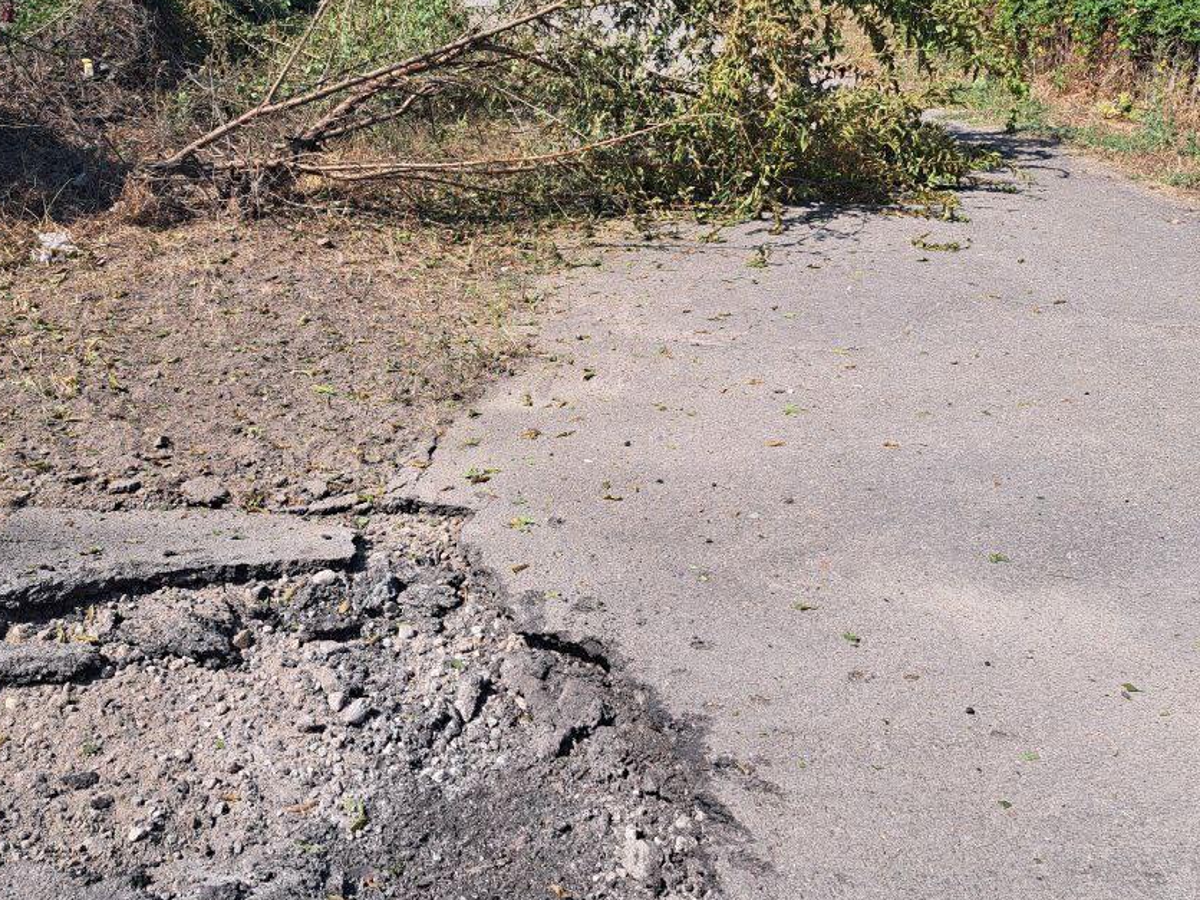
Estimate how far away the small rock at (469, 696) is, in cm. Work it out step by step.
Endpoints: (482, 672), (460, 718)
Actual span ≈ 14.1 cm
Apparent span = √((482 − 460)² + (718 − 672)²) = 51 px
Focal length ≈ 1290 px
Depth = focal length × actual span ÷ apparent span = 1290 × 14.1 ÷ 51 = 356.6 cm
